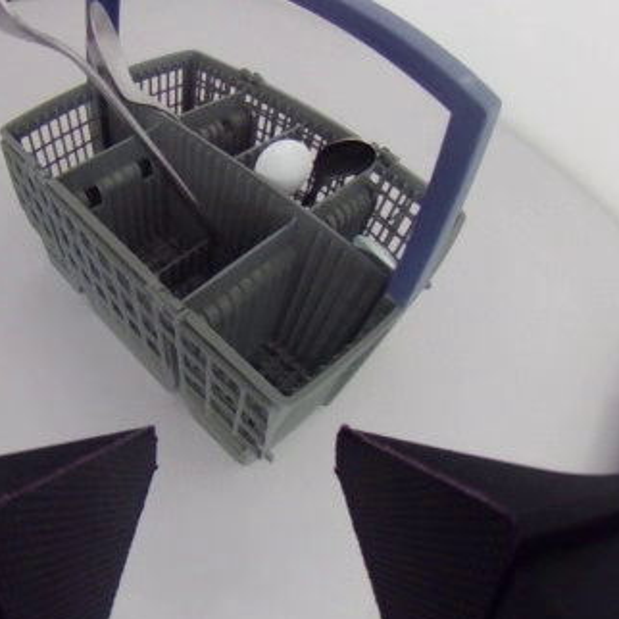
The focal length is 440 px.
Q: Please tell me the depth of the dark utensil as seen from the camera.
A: 229 mm
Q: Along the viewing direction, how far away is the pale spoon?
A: 192 mm
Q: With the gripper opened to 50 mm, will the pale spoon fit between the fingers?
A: yes
